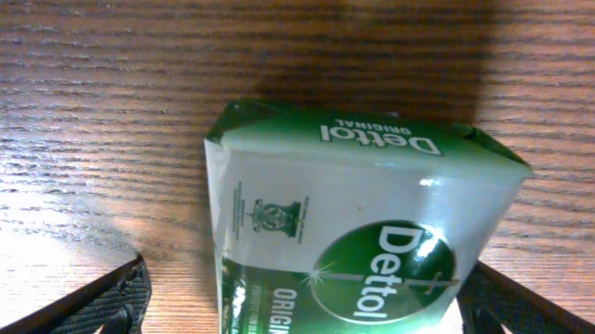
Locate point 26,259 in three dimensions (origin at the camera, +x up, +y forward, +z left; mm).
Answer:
(-30, 94, 85)

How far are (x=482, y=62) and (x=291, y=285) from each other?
0.063 m

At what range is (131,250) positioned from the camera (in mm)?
93

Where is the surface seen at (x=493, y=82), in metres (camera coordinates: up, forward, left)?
(0.019, 0.068, -0.045)

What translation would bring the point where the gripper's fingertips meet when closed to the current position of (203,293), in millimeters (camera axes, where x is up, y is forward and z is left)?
(-9, 9, 31)

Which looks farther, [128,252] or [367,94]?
[128,252]

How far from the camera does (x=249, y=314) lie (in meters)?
0.065

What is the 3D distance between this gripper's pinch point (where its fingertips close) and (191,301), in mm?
40

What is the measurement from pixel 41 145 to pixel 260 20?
6.3 cm

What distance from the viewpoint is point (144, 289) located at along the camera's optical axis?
0.093 meters

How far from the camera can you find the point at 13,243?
0.299ft

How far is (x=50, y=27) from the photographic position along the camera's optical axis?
0.203 feet

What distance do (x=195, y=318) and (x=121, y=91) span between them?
85 mm

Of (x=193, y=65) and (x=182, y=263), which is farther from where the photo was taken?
(x=182, y=263)

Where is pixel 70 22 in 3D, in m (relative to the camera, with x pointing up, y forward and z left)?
(0.030, 0.061, 0.046)

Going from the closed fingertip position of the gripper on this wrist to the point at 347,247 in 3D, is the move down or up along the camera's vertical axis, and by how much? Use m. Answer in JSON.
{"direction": "up", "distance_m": 0.020}

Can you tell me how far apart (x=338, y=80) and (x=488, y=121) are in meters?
0.038

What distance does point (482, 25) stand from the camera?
0.203ft

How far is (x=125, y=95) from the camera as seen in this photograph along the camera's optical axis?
0.069m

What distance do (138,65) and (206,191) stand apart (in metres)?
0.035

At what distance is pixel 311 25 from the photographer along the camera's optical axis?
6.2 cm

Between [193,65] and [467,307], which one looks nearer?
[193,65]

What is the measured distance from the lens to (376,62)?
65mm

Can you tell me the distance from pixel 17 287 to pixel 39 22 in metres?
0.091

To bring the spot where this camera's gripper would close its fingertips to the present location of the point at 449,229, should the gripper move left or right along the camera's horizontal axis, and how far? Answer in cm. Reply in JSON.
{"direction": "right", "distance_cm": 2.8}
